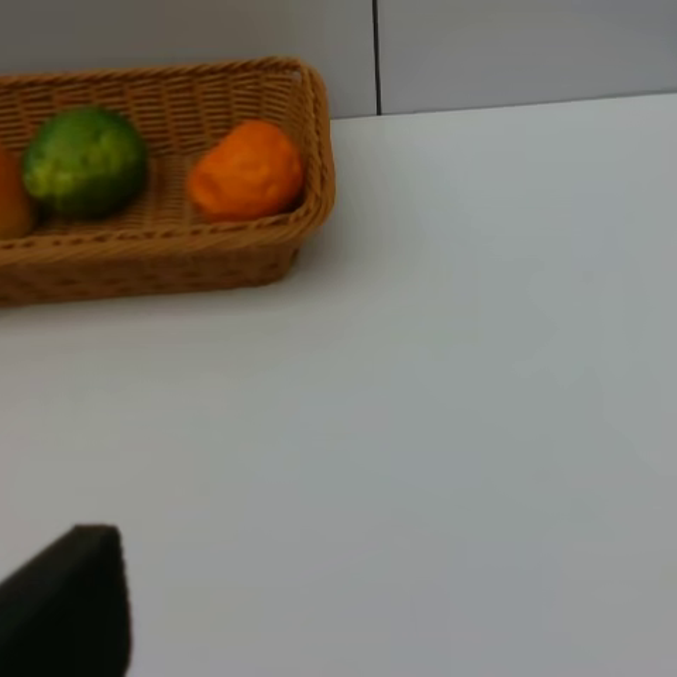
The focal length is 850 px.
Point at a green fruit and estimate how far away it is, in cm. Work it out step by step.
Location: (85, 168)
Endpoints: (85, 107), (85, 217)
Size in the image = 217 - 107 = 110 px
Real size ≈ 7.2 cm
Depth = focal length · real size / size in the image = 850 · 7.2 / 110 = 55.6 cm
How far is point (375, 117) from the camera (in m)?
0.700
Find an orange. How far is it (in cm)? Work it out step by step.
Location: (247, 179)
Endpoints: (206, 217), (291, 141)
Size in the image = √((291 - 206)² + (217 - 141)²) = 114 px
Real size ≈ 7.3 cm
Depth = focal length · real size / size in the image = 850 · 7.3 / 114 = 54.4 cm
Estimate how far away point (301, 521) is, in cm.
43.4
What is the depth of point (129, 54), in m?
0.639
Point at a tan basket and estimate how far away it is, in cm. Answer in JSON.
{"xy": [157, 247], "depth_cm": 48.5}
